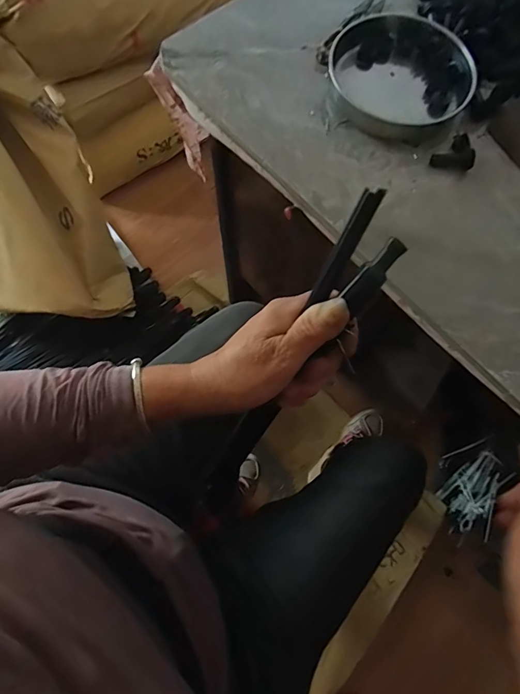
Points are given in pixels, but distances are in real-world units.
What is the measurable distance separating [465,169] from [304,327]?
10.67 inches

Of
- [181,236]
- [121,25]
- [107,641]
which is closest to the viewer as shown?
[107,641]

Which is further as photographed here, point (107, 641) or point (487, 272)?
point (487, 272)

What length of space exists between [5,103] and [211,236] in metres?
0.585

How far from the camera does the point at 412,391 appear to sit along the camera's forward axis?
1057 mm

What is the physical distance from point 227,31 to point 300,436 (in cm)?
84.5

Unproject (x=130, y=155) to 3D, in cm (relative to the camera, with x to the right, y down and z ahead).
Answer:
(-39.1, -57.5, 123.8)

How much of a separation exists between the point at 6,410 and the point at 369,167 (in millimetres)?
371

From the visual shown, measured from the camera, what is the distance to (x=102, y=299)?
1032mm

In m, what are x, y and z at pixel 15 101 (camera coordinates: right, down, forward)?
(-0.555, -0.558, 0.935)

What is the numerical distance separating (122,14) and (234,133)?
0.862m

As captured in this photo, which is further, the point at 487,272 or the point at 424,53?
the point at 424,53

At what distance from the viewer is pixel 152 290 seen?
3.864ft

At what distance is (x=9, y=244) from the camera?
93.4 centimetres

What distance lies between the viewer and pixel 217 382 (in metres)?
0.276

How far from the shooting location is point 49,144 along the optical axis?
0.985 metres

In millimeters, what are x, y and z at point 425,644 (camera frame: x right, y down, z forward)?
(376, 676, 937)

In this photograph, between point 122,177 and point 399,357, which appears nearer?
point 399,357

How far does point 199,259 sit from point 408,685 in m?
1.197

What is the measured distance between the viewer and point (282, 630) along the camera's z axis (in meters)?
0.425

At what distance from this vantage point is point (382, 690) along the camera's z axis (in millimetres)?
933

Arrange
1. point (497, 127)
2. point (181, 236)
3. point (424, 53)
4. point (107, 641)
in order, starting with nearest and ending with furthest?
point (107, 641) → point (497, 127) → point (424, 53) → point (181, 236)

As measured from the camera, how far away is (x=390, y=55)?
459 mm
